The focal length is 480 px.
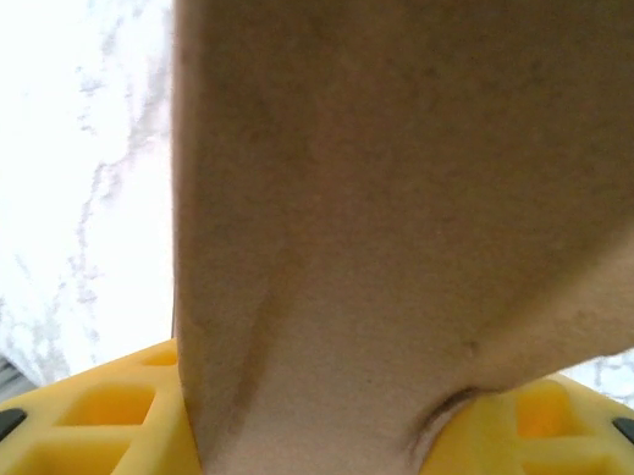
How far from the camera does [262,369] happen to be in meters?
0.069

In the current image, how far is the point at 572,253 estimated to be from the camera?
5.4 cm

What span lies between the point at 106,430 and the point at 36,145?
426 mm

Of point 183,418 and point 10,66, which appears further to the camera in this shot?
point 10,66

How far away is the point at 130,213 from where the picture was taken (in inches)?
14.85

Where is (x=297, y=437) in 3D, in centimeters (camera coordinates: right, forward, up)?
(-0.3, 7.8, -3.2)

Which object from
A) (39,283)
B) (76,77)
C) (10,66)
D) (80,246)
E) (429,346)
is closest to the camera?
(429,346)

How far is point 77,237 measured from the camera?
17.05 inches

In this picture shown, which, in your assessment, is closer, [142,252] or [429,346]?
[429,346]

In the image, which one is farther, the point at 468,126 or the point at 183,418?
the point at 183,418

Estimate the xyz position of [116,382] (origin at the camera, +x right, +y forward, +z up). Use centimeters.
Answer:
(-3.0, 7.2, -2.2)

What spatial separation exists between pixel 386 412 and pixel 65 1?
364 millimetres

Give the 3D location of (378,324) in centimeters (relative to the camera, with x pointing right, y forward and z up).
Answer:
(0.8, 6.2, -1.1)

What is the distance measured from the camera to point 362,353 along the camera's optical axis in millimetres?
65

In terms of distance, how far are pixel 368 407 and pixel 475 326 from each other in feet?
0.073

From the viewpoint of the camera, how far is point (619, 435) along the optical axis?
6.3 cm

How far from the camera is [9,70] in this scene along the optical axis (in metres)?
0.388

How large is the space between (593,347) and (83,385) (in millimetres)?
72

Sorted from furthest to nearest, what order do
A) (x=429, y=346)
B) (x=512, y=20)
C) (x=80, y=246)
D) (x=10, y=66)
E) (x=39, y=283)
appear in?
(x=39, y=283) → (x=80, y=246) → (x=10, y=66) → (x=429, y=346) → (x=512, y=20)

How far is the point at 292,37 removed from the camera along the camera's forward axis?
4.3cm

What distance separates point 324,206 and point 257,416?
40mm

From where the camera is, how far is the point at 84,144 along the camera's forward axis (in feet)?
1.224
